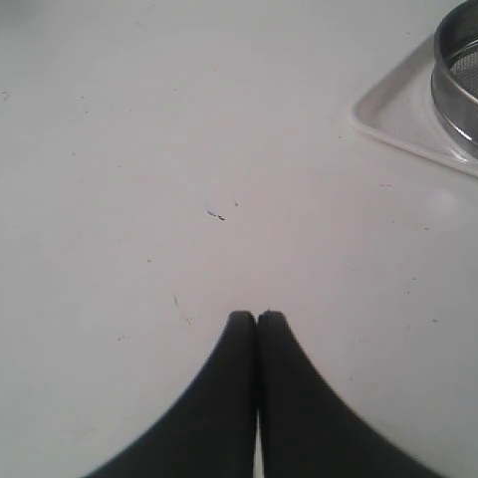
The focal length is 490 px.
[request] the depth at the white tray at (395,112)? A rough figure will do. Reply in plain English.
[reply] Estimated at 391 millimeters.
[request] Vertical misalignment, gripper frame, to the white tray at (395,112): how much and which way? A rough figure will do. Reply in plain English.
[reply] The white tray at (395,112) is 13 millimeters up.
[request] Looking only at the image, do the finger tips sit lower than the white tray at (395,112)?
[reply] Yes.
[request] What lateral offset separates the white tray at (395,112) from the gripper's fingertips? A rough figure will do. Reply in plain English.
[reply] Roughly 115 millimeters to the right for the white tray at (395,112).
